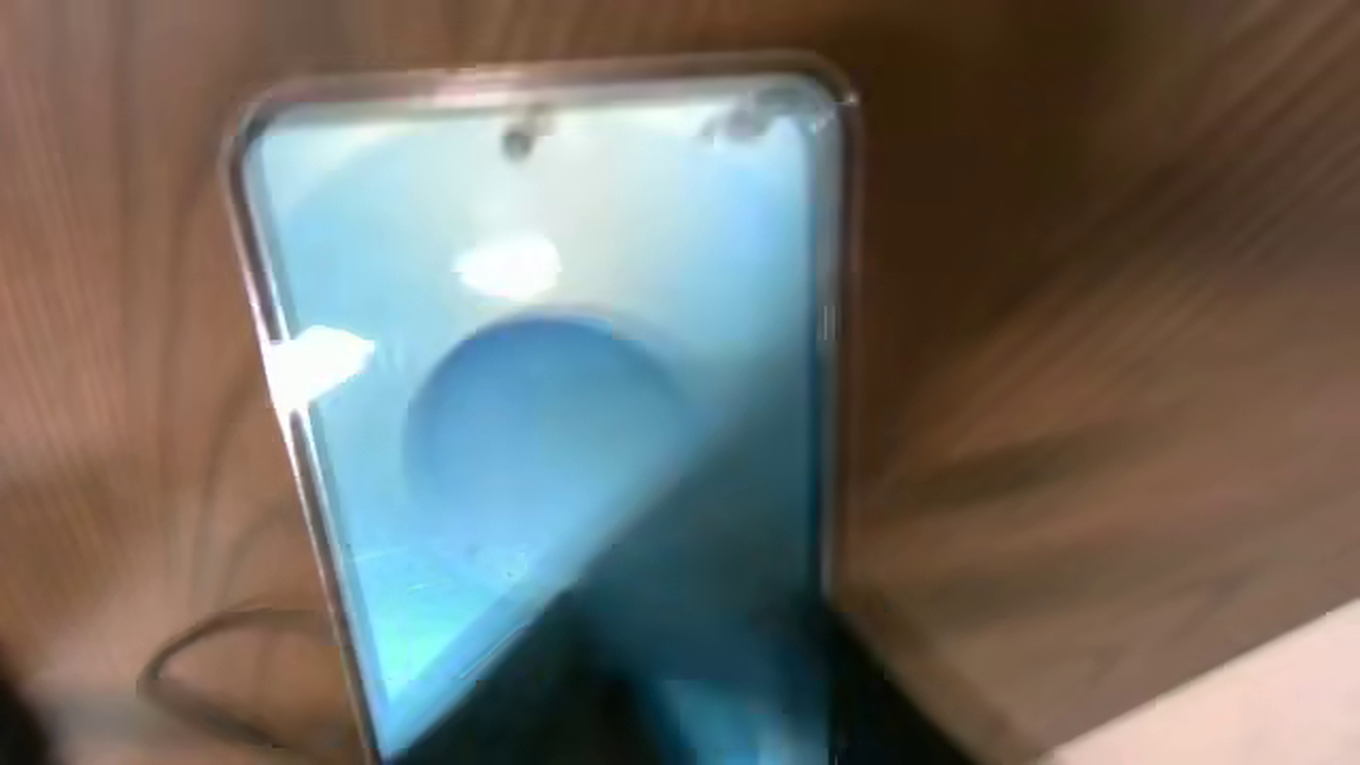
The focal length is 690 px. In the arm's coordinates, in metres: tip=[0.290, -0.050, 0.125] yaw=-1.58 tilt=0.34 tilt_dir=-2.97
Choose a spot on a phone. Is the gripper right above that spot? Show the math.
Phone: pixel (545, 523)
Where the gripper would land: (678, 628)
Offset right in the picture ≈ -0.015 m
Offset up in the picture ≈ 0.020 m
Picture right, in the arm's axes = (cos(yaw), sin(yaw)) = (cos(-1.58), sin(-1.58)) = (-0.009, -1.000)
Picture up, in the arm's axes = (-sin(yaw), cos(yaw)) = (1.000, -0.009)
Move = offset right × picture right + offset up × picture up = -0.015 × (-0.009, -1.000) + 0.020 × (1.000, -0.009) = (0.020, 0.015) m
Goal = tip + move = (0.290, -0.050) + (0.020, 0.015) = (0.310, -0.035) m
Length of the move = √(0.020² + 0.015²) = 0.025 m
Lined up (within 0.02 m)? 0.025 ≥ 0.02, so no
